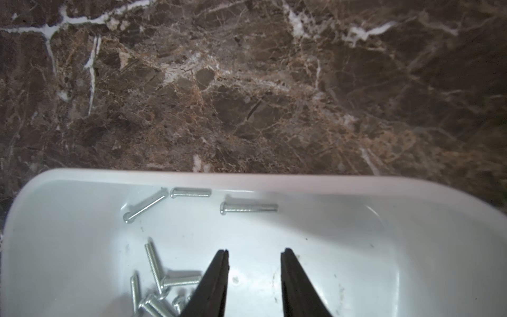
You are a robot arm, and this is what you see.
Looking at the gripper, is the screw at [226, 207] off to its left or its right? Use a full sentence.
With the gripper as reference, the screw at [226, 207] sits to the left.

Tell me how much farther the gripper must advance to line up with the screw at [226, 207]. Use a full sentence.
Measured along the approach axis, the fingertips are short of the screw at [226, 207] by 46 millimetres.

